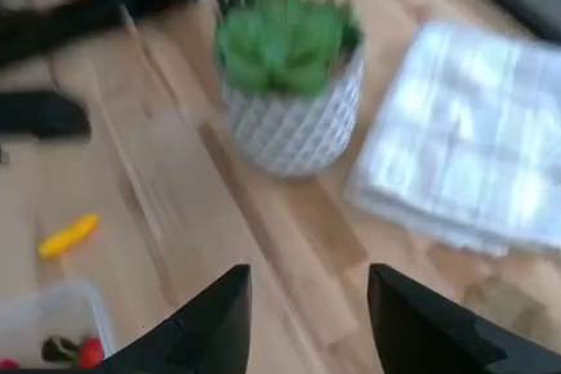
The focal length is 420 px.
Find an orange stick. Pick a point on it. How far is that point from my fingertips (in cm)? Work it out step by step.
Where the fingertips would meet: at (317, 281), depth ≈ 10.9 cm
Orange stick: at (67, 235), depth ≈ 41.9 cm
Ahead = object depth − fingertip depth = 41.9 − 10.9 = 31.0 cm
Right of the fingertips ≈ -22.0 cm
Down from the fingertips ≈ 0.7 cm
Straight-line distance = √(ahead² + right² + down²) = √(31.0² + (-22.0)² + 0.7²) = 38.0 cm
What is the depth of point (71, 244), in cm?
42.5
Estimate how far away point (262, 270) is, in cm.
39.8
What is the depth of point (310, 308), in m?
0.378
